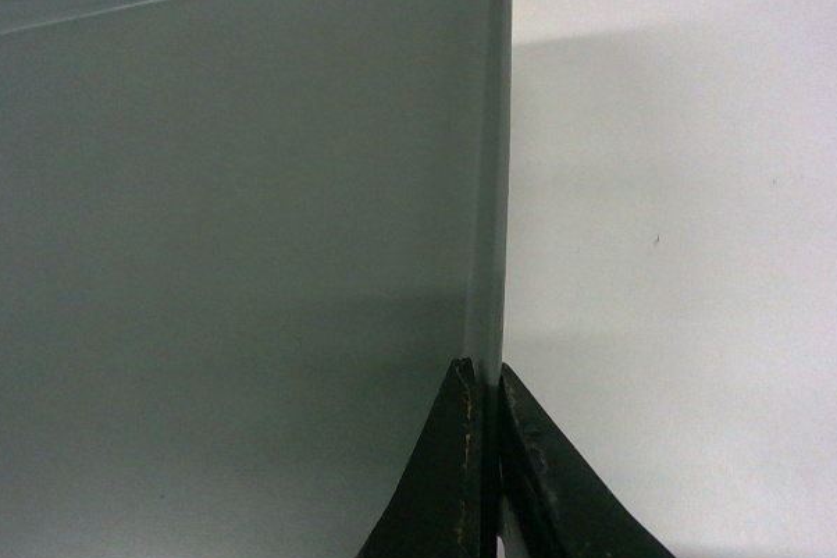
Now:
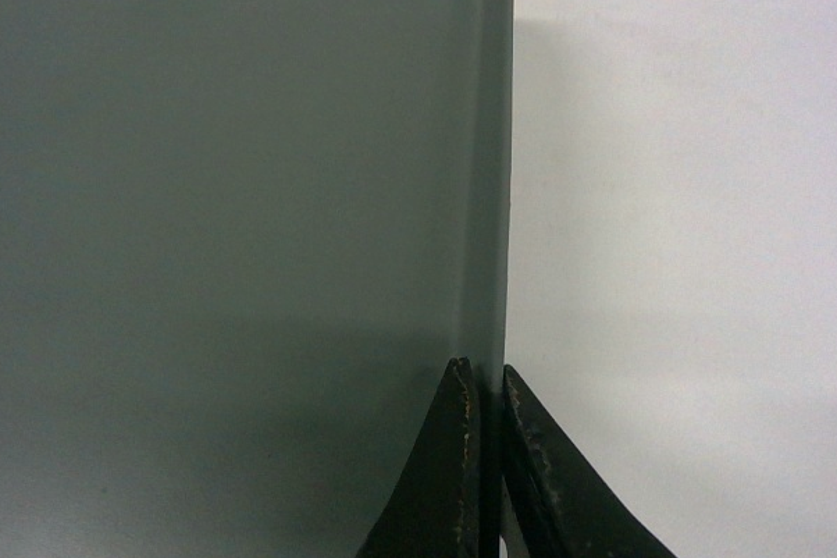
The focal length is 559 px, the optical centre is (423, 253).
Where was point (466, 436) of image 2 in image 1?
on the gripper
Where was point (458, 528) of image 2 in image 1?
on the gripper
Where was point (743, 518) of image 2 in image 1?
[618, 102]
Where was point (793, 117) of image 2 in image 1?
out of view
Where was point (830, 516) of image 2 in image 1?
[661, 90]
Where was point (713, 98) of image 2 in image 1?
out of view
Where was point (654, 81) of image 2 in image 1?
out of view
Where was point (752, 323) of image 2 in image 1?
[627, 14]
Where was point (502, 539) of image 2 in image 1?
on the gripper
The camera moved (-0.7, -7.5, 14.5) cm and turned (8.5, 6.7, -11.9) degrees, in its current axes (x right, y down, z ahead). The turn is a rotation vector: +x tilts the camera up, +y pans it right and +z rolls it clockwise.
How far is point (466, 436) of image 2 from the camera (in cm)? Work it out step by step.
In image 1: it moves with the camera, so can't triangulate
Depth by eye ≈ 7.9 cm
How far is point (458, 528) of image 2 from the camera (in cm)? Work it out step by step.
In image 1: it moves with the camera, so can't triangulate
Depth by eye ≈ 6.4 cm
